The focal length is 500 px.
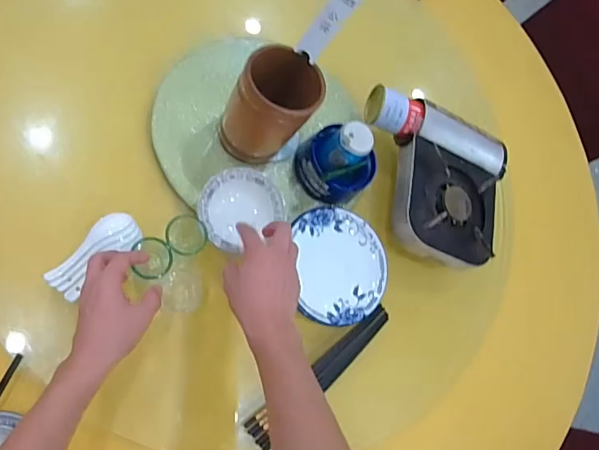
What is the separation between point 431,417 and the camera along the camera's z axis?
75.5 cm

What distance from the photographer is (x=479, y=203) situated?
77.2cm

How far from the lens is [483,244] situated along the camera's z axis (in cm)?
72.1

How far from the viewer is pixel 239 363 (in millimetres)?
651

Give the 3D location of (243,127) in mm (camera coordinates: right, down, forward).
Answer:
(-70, -131, 665)

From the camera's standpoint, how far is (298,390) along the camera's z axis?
0.44 meters

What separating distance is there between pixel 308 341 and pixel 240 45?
0.46 m

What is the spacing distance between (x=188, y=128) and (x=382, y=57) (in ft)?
1.53

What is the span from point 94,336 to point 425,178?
510mm

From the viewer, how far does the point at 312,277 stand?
68.6 cm

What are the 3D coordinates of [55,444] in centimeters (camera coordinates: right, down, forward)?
(-20.6, 18.9, 36.6)

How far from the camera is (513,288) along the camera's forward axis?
33.27 inches

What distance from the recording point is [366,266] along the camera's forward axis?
0.71 metres

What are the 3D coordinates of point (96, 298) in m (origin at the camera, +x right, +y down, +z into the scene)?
(-0.199, 0.070, 0.462)

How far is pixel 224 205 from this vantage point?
24.72 inches

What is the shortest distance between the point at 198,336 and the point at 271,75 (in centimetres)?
34.7

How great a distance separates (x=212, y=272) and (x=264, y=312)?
183mm
